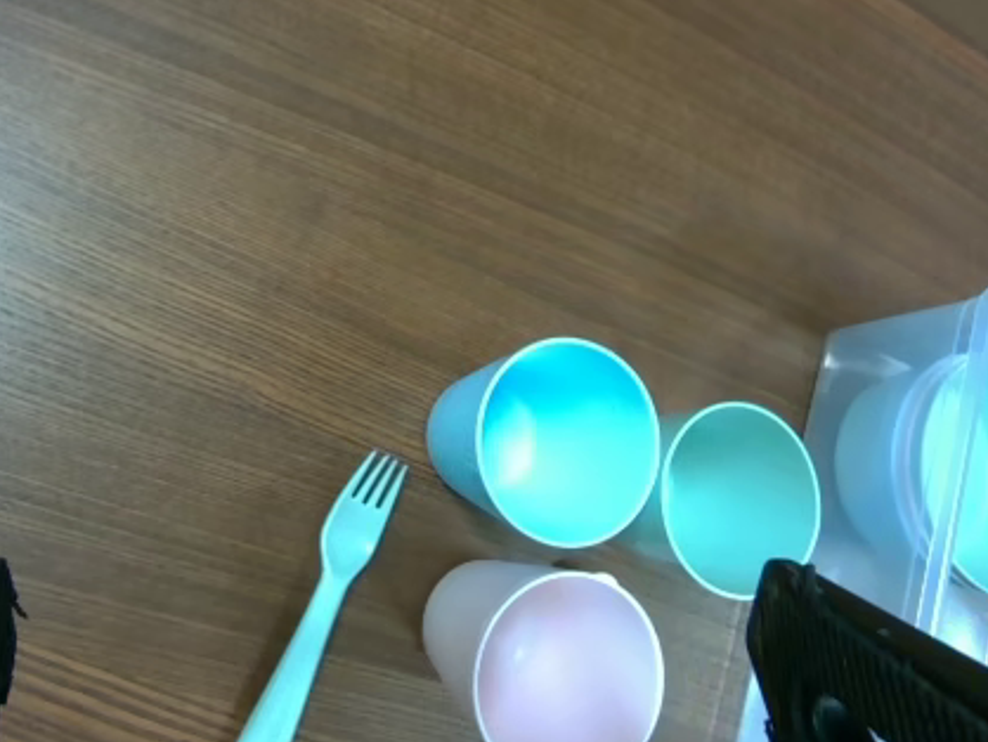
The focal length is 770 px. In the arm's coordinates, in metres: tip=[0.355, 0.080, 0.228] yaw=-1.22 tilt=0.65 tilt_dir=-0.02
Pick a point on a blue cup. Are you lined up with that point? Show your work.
Blue cup: pixel (544, 421)
Where the gripper would land if lowered vertically: (230, 480)
Gap right in the image ≈ 0.139 m
Gap up in the image ≈ 0.028 m
Image right, in the arm's axes = (cos(yaw), sin(yaw)) = (cos(-1.22), sin(-1.22)) = (0.344, -0.939)
Image up, in the arm's axes = (-sin(yaw), cos(yaw)) = (0.939, 0.344)
Move = gap right * image right + gap up * image up = 0.139 * (0.344, -0.939) + 0.028 * (0.939, 0.344) = (0.074, -0.121) m
New position = tip + move = (0.355, 0.080) + (0.074, -0.121) = (0.429, -0.041) m
Length of the move = sqrt(0.074^2 + (-0.121)^2) = 0.142 m
Lined up (within 0.02 m)? 0.142 >= 0.02, so no
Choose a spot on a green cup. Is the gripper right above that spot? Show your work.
Green cup: pixel (733, 516)
Where the gripper would land if lowered vertically: (230, 480)
Gap right in the image ≈ 0.212 m
Gap up in the image ≈ -0.012 m
Image right, in the arm's axes = (cos(yaw), sin(yaw)) = (cos(-1.22), sin(-1.22)) = (0.344, -0.939)
Image up, in the arm's axes = (-sin(yaw), cos(yaw)) = (0.939, 0.344)
Move = gap right * image right + gap up * image up = 0.212 * (0.344, -0.939) + (-0.012) * (0.939, 0.344) = (0.062, -0.203) m
New position = tip + move = (0.355, 0.080) + (0.062, -0.203) = (0.417, -0.123) m
Length of the move = sqrt(0.062^2 + (-0.203)^2) = 0.212 m
Lined up (within 0.02 m)? 0.212 >= 0.02, so no
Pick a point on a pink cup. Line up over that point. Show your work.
Pink cup: pixel (544, 655)
Where the gripper would land if lowered vertically: (230, 480)
Gap right in the image ≈ 0.116 m
Gap up in the image ≈ -0.063 m
Image right, in the arm's axes = (cos(yaw), sin(yaw)) = (cos(-1.22), sin(-1.22)) = (0.344, -0.939)
Image up, in the arm's axes = (-sin(yaw), cos(yaw)) = (0.939, 0.344)
Move = gap right * image right + gap up * image up = 0.116 * (0.344, -0.939) + (-0.063) * (0.939, 0.344) = (-0.019, -0.131) m
New position = tip + move = (0.355, 0.080) + (-0.019, -0.131) = (0.336, -0.051) m
Length of the move = sqrt((-0.019)^2 + (-0.131)^2) = 0.132 m
Lined up before the move (within 0.02 m)? 0.132 >= 0.02, so no
